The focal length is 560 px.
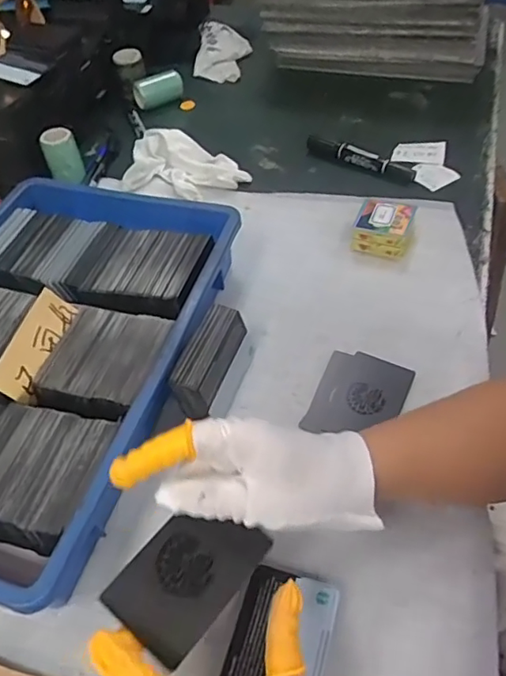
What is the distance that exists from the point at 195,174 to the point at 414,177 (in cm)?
25.5

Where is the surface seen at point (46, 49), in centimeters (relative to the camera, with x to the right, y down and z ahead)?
(-25.7, -35.8, 68.1)

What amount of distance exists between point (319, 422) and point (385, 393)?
60 mm

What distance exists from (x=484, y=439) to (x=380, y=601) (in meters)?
0.12

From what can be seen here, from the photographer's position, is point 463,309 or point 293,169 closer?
point 463,309

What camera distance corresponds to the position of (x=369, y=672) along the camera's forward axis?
33.9 cm

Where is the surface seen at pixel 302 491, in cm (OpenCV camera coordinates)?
(2.7, 8.5, 30.8)

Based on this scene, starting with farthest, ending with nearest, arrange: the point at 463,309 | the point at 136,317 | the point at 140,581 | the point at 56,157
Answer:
the point at 56,157, the point at 463,309, the point at 136,317, the point at 140,581

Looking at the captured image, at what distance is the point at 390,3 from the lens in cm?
69.9

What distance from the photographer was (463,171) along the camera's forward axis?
0.64 m

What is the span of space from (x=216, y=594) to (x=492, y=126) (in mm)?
632

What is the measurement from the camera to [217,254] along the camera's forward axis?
1.619ft

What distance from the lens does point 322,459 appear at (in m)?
0.31

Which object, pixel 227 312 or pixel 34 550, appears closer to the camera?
pixel 34 550

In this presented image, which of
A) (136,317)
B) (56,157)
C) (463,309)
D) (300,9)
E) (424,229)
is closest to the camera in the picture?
(136,317)

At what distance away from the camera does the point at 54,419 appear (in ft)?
1.32

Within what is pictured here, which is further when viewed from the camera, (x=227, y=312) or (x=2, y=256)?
(x=2, y=256)

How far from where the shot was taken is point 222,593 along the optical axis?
0.995 feet

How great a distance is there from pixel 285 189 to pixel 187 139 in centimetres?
13.5

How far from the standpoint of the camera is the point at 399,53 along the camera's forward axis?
2.476ft

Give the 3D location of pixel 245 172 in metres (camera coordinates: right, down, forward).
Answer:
(-0.009, -0.198, 0.663)

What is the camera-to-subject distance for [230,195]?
2.100 ft

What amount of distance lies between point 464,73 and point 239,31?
14.48 inches
